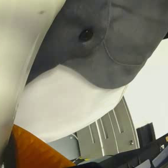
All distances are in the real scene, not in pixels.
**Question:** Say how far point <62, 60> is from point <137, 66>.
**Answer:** ~5.1 inches

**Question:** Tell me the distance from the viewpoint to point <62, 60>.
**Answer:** The camera is 7.7 inches from point <62, 60>.

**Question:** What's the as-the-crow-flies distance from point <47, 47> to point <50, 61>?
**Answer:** Around 0.9 inches.

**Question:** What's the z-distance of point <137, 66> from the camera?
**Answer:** 10.8 inches, roughly.

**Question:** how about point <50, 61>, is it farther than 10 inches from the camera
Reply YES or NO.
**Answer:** NO

